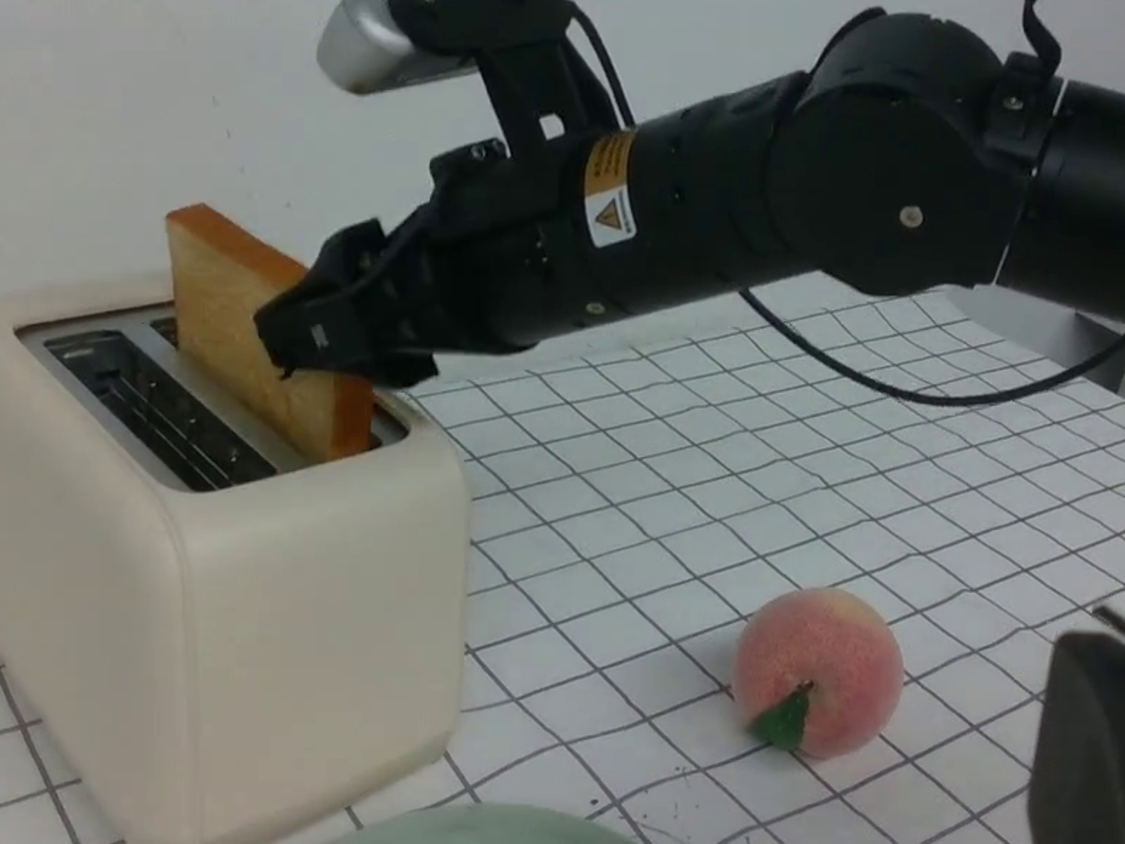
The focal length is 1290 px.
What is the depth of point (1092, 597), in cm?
72.6
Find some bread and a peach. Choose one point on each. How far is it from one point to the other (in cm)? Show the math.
Bread: pixel (233, 272), depth ≈ 45.9 cm
Peach: pixel (817, 664), depth ≈ 55.4 cm
Offset in the image plane ≈ 27.3 cm
Depth offset = 55.4 − 45.9 = 9.5 cm
Straight-line distance = √(offset in the image plane² + depth offset²) = √(27.3² + 9.5²) = 28.9 cm
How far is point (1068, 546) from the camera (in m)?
0.774
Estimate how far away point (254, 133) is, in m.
0.685
